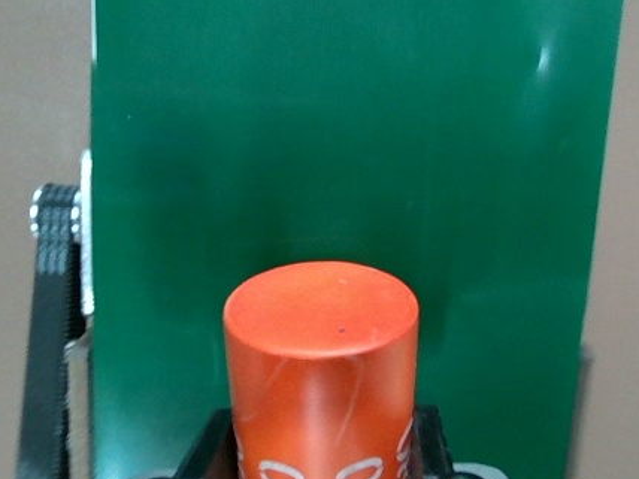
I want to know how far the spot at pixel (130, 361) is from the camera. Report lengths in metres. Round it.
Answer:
Its depth is about 0.17 m.
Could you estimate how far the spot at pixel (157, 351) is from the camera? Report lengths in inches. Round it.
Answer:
Estimated at 7 in.
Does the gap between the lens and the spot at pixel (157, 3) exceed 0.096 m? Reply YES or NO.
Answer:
YES.
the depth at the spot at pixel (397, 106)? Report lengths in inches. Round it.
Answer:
Looks like 6 in.
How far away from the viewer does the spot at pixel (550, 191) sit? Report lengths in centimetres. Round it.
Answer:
It's roughly 17 cm from the lens.
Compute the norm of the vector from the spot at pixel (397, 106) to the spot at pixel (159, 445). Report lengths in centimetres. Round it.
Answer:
I get 12 cm.
